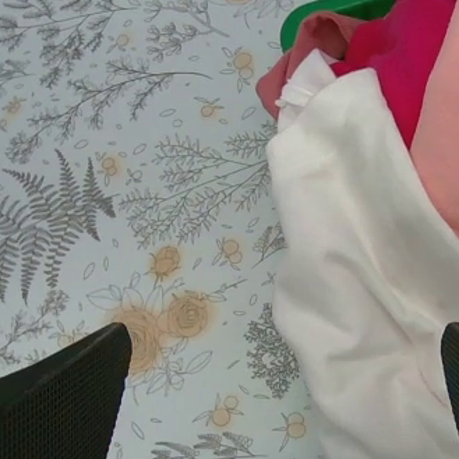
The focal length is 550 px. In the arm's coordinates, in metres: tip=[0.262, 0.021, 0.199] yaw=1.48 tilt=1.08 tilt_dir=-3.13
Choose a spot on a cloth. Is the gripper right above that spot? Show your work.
Cloth: at (377, 274)
Where the gripper would land: (323, 348)
Error right in the image ≈ 0.024 m
Error up in the image ≈ 0.028 m
Image right, in the arm's axes = (cos(yaw), sin(yaw)) = (cos(1.48), sin(1.48)) = (0.091, 0.996)
Image up, in the arm's axes = (-sin(yaw), cos(yaw)) = (-0.996, 0.091)
Move = error right * image right + error up * image up = 0.024 * (0.091, 0.996) + 0.028 * (-0.996, 0.091) = (-0.026, 0.026) m
New position = tip + move = (0.262, 0.021) + (-0.026, 0.026) = (0.236, 0.047) m
Length of the move = sqrt((-0.026)^2 + 0.026^2) = 0.037 m
Lined up (within 0.02 m)? 0.037 >= 0.02, so no
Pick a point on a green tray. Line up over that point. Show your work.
Green tray: at (367, 2)
Where the gripper would land: (323, 348)
Error right in the image ≈ 0.021 m
Error up in the image ≈ 0.189 m
Image right, in the arm's axes = (cos(yaw), sin(yaw)) = (cos(1.48), sin(1.48)) = (0.091, 0.996)
Image up, in the arm's axes = (-sin(yaw), cos(yaw)) = (-0.996, 0.091)
Move = error right * image right + error up * image up = 0.021 * (0.091, 0.996) + 0.189 * (-0.996, 0.091) = (-0.186, 0.038) m
New position = tip + move = (0.262, 0.021) + (-0.186, 0.038) = (0.076, 0.059) m
Length of the move = sqrt((-0.186)^2 + 0.038^2) = 0.190 m
Lined up before moving (within 0.02 m)? 0.190 >= 0.02, so no
